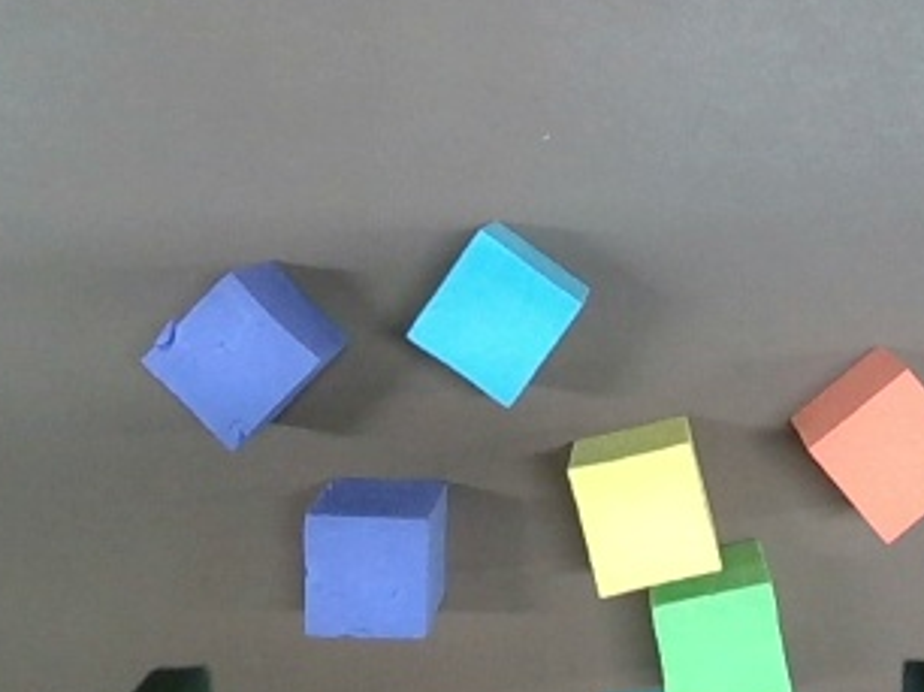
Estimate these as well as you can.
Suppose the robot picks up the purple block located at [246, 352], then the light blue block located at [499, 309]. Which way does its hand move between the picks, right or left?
right
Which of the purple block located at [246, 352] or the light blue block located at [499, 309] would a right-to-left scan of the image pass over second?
the purple block
